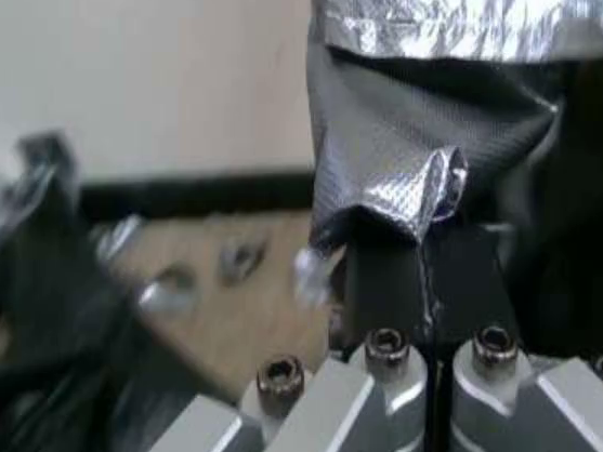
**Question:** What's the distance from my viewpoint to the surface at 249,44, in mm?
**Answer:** 557

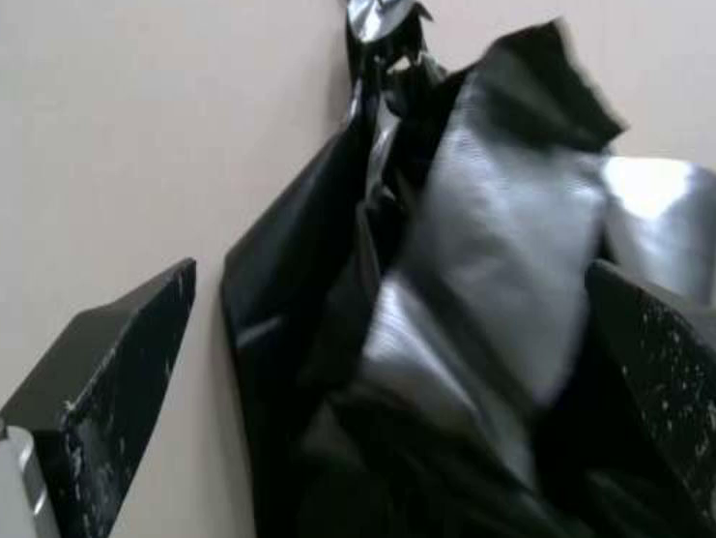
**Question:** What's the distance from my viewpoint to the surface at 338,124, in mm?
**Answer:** 329

